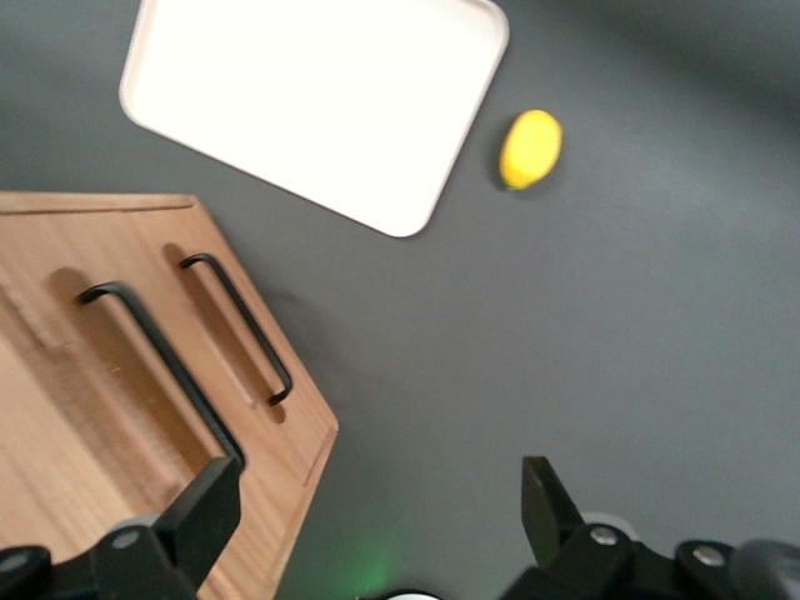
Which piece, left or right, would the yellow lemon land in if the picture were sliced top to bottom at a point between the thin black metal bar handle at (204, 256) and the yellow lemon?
right
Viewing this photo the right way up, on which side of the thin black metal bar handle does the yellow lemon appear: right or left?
right
